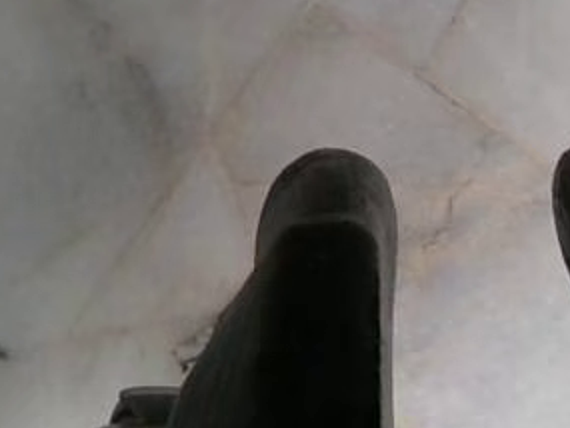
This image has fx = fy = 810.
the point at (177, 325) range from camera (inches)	26.1
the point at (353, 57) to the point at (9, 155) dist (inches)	11.2
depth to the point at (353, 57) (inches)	25.2
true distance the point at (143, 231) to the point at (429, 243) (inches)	9.0
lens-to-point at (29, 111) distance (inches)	26.3
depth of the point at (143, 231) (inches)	26.1
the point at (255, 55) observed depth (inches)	25.5
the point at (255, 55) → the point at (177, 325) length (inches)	8.8
